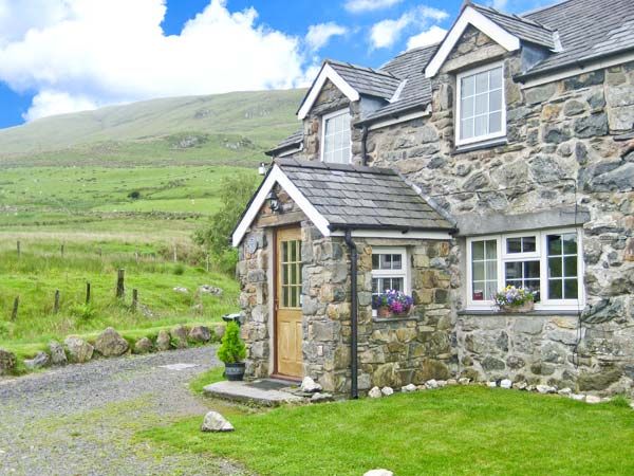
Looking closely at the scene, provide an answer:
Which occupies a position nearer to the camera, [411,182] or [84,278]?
[411,182]

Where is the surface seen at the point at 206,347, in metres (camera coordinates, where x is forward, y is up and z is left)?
(20.28, -3.18, 3.21)

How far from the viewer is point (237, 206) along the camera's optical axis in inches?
1576

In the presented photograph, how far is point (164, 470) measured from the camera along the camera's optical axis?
7676 mm

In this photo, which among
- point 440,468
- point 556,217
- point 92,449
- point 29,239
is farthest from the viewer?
point 29,239

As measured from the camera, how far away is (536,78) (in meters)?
11.3

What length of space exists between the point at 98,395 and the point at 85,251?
19984 mm

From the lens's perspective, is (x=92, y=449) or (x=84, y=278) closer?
(x=92, y=449)

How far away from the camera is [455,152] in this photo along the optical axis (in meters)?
12.5

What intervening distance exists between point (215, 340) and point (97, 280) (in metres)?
6.39

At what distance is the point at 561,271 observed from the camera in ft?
36.7

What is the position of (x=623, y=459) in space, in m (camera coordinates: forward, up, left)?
(7.36, -2.34, -3.24)

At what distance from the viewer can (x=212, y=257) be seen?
3703 centimetres

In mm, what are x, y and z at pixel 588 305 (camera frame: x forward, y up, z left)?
(10625, -1023, -4134)

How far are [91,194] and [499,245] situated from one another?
7261cm

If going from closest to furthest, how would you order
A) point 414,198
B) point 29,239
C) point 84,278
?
1. point 414,198
2. point 84,278
3. point 29,239

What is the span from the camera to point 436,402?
10.6 meters

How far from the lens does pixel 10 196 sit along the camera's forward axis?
2992 inches

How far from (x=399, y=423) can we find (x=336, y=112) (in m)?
7.84

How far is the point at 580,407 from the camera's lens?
9.89 meters

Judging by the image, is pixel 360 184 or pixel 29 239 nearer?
pixel 360 184

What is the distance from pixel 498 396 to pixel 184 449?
5055 mm

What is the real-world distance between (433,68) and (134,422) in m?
8.04
